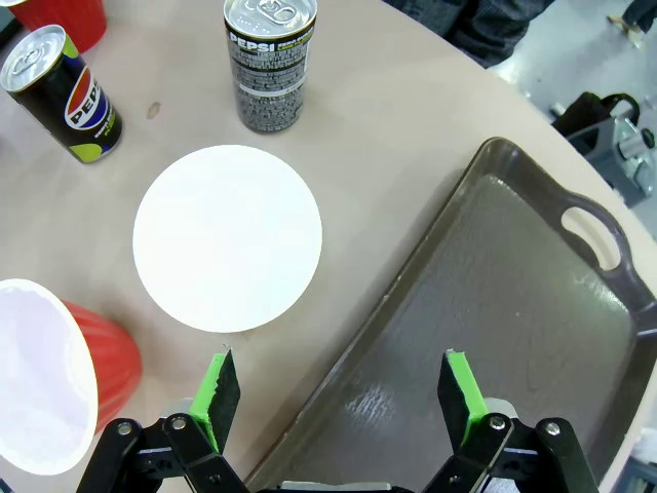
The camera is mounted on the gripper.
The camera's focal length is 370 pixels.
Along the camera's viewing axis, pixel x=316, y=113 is 29 cm out.
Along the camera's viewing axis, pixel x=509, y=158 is 28 cm out.
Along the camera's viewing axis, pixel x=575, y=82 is 124 cm out.
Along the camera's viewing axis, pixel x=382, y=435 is 24 cm out.
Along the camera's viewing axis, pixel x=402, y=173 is 28 cm out.
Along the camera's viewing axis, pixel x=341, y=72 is 30 cm out.
